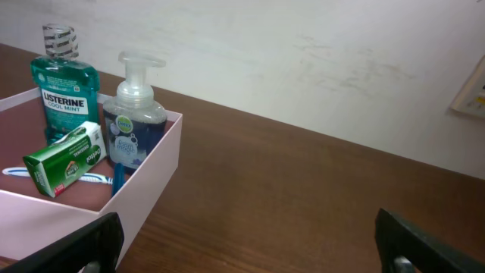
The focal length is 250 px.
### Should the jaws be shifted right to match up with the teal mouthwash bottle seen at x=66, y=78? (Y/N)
N.

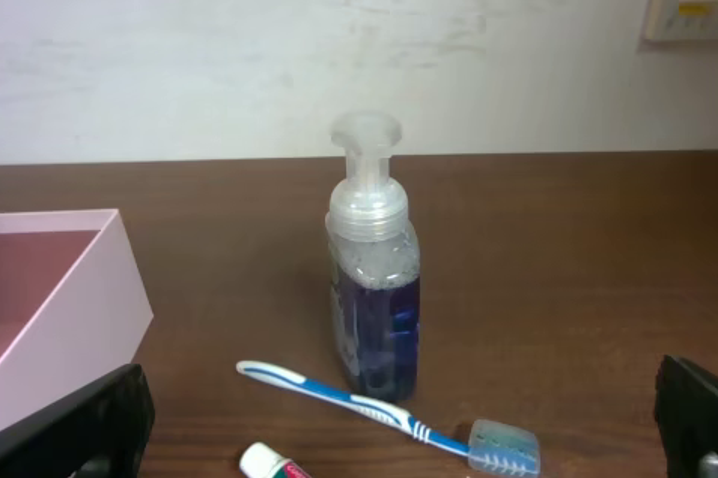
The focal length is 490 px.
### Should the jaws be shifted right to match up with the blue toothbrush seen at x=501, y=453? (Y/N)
Y.

